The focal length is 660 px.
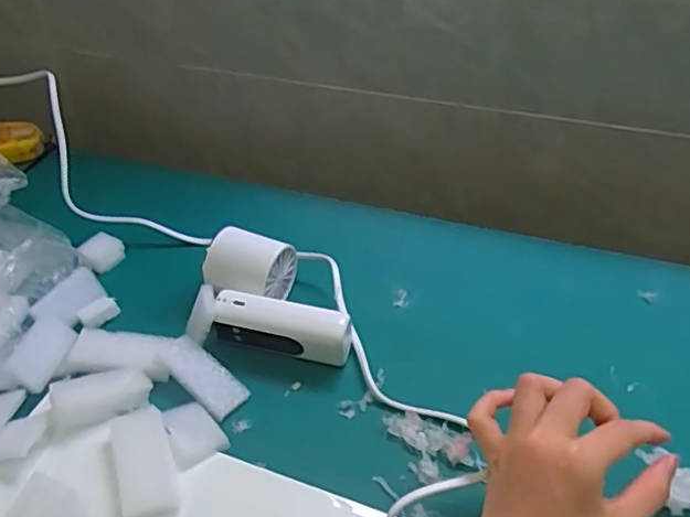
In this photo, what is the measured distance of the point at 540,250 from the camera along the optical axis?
1.899ft

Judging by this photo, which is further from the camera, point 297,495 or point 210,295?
point 210,295

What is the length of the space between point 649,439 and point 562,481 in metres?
0.062

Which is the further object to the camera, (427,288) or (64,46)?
(64,46)

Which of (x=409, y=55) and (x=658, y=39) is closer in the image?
(x=658, y=39)

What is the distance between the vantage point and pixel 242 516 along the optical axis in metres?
0.370

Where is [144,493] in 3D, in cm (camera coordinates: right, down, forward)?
(-11.5, 13.5, 36.8)

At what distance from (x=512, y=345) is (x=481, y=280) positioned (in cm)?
7.0

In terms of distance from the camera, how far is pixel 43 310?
469 millimetres

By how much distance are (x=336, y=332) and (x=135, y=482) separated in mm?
159

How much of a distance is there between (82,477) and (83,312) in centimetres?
14.5

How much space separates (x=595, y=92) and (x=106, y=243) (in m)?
0.451

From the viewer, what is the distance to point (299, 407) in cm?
44.1

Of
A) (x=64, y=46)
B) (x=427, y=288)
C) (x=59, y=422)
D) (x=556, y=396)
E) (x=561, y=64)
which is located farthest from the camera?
(x=64, y=46)

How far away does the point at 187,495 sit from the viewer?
377 mm

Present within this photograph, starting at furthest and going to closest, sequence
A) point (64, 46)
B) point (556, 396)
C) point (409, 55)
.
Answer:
point (64, 46) > point (409, 55) > point (556, 396)

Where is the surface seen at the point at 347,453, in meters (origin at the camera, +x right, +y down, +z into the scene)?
(0.001, 0.123, 0.415)

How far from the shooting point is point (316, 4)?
66.1 cm

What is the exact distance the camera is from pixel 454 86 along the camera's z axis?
25.91 inches

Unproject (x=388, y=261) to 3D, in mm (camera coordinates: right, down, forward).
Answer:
(35, 3, 553)

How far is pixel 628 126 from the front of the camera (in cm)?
61.5

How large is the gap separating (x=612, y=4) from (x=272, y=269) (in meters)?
0.353

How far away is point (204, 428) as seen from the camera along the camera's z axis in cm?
41.3
